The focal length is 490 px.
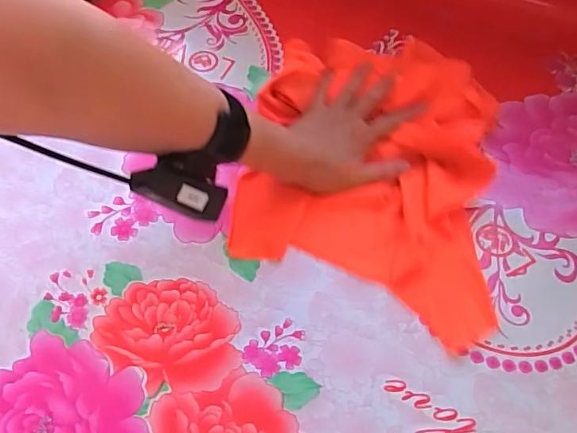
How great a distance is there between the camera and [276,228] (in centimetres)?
46.1

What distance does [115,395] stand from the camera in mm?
402

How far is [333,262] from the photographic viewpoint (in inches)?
17.56

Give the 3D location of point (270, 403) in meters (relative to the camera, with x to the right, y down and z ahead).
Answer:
(-0.014, 0.149, 0.393)

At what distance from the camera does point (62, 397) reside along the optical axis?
40.6 cm

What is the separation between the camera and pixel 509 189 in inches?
18.53

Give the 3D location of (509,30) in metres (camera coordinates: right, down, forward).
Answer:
(0.276, -0.231, 0.607)

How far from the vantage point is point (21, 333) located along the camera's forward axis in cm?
43.6

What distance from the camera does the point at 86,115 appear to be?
0.280m

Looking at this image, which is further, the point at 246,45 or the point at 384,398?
the point at 246,45

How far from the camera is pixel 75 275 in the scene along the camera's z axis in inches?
18.07

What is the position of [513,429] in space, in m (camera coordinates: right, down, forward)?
(0.172, 0.162, 0.371)

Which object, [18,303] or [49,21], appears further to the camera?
[18,303]

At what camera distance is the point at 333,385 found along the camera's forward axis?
396mm

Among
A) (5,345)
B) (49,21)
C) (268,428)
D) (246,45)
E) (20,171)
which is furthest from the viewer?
(246,45)

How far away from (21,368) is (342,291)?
0.282 meters

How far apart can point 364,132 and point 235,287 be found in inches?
7.86

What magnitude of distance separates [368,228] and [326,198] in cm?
4.9

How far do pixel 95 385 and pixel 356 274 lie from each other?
9.44 inches

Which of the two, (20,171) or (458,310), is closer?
(458,310)

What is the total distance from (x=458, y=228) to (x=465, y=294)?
0.059 metres

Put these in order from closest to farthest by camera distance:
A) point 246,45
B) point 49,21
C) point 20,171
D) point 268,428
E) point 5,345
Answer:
point 49,21
point 268,428
point 5,345
point 20,171
point 246,45

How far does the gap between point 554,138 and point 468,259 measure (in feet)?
0.565
